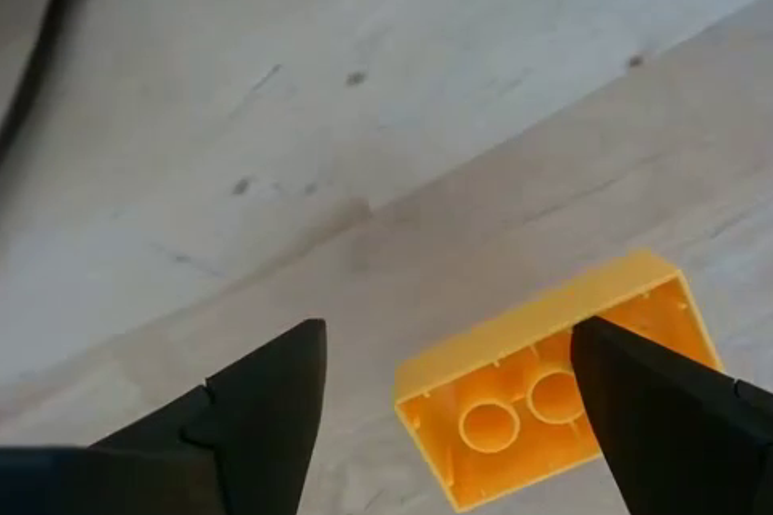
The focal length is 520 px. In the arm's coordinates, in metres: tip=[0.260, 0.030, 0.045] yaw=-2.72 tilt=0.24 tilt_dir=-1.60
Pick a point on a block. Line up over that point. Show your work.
Block: at (563, 382)
Where the gripper would land: (413, 279)
Error right in the image ≈ 0.025 m
Error up in the image ≈ -0.011 m
Image right, in the arm's axes = (cos(yaw), sin(yaw)) = (cos(-2.72), sin(-2.72)) = (-0.912, -0.409)
Image up, in the arm's axes = (-sin(yaw), cos(yaw)) = (0.409, -0.912)
Move = error right * image right + error up * image up = 0.025 * (-0.912, -0.409) + (-0.011) * (0.409, -0.912) = (-0.027, 0.000) m
New position = tip + move = (0.260, 0.030) + (-0.027, 0.000) = (0.233, 0.030) m
Distance to move = sqrt((-0.027)^2 + 0.000^2) = 0.027 m
Lined up before the move (within 0.02 m)? 0.027 >= 0.02, so no
